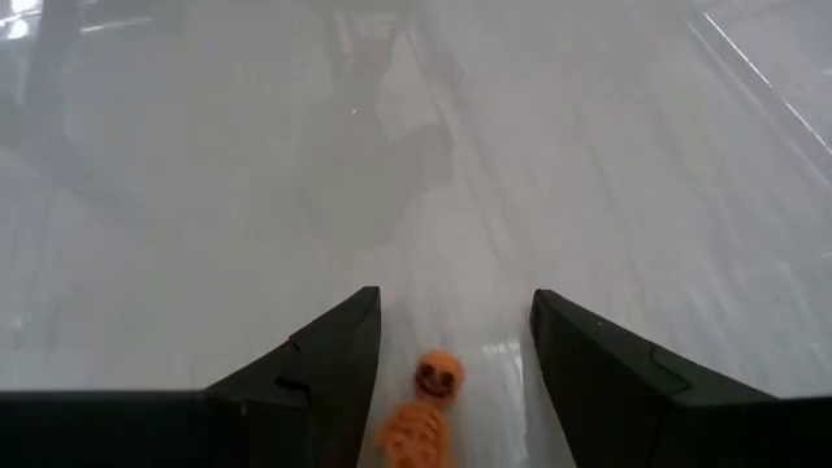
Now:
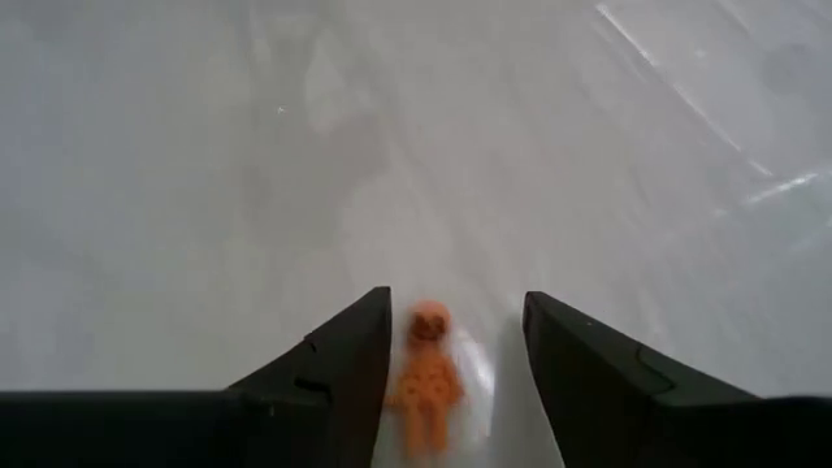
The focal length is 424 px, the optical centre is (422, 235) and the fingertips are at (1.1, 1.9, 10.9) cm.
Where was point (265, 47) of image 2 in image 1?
[350, 50]
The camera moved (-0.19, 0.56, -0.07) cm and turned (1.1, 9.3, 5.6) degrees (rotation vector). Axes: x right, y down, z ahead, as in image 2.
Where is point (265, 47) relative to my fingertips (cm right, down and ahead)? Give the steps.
Match in image 1: (350, 50)
Lens distortion: small
Without the rotation = (350, 50) rotated by (-1.1, -9.3, -5.6) degrees = (259, 63)
Shift in y = 63 − 47 = 16 px
Pixels from centre = 63 − 235 = -172 px
Depth = (focal length × move down − pixels from centre × move ahead) ÷ shift = (424 × 0.56 − (-172) × (-0.07)) ÷ 16 = (237.44 − 12.04) ÷ 16 = 225.4 ÷ 16 = 14.1 cm
Right of the camera = (x − centre x) × depth ÷ focal length = (265 − 422) × 14.1 ÷ 424 = -5.2 cm
Down from the camera = (y − centre y) × depth ÷ focal length = (47 − 235) × 14.1 ÷ 424 = -6.3 cm
From the fingertips = (right, down, depth) − fingertips = (-5.2, -6.3, 14.1) − (1.1, 1.9, 10.9) = (-6.3, -8.2, 3.2) cm
Between the fingers? no
